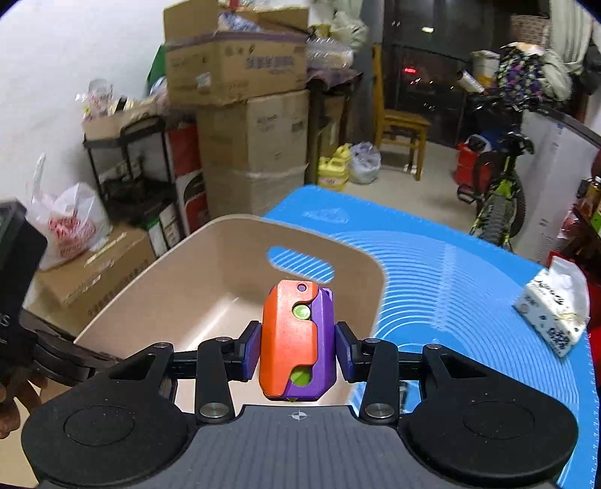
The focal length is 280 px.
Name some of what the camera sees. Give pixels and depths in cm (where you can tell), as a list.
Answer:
- tissue pack [555,305]
- bicycle [495,196]: 62.6 cm
- mat [450,282]: 41.2 cm

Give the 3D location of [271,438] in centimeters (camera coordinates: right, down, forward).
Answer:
(-0.6, 3.5, 4.9)

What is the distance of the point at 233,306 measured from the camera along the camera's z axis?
363 mm

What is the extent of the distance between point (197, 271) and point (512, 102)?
1.387 meters

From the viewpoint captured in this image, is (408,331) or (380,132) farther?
(380,132)

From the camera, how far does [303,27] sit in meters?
0.823

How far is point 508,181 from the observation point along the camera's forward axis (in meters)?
0.760

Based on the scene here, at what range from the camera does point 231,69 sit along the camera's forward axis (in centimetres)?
64.6

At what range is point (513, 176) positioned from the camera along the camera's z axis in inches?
28.71

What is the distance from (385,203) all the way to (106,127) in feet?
4.699

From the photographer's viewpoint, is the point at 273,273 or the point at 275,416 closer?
the point at 275,416

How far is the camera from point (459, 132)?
95.98 inches

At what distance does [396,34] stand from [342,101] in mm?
1693

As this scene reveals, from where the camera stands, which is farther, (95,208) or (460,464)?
(95,208)

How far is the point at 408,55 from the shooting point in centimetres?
215.9

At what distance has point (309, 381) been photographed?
0.371ft

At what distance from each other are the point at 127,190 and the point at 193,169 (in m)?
0.277

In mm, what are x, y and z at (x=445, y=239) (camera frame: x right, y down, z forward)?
(286, -49, 502)
